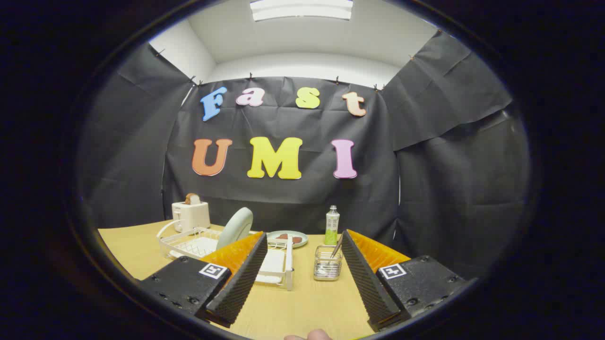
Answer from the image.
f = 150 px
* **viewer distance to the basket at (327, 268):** 12.2 inches.
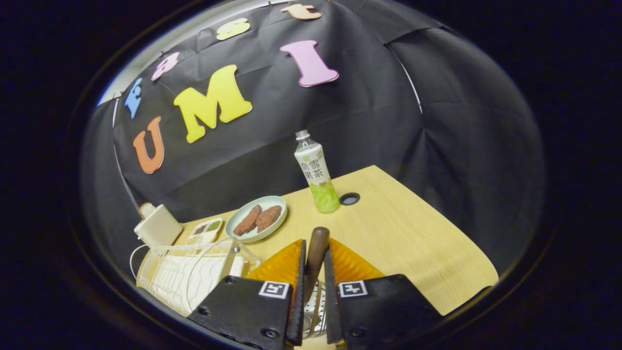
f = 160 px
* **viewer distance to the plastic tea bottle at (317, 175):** 12.7 inches.
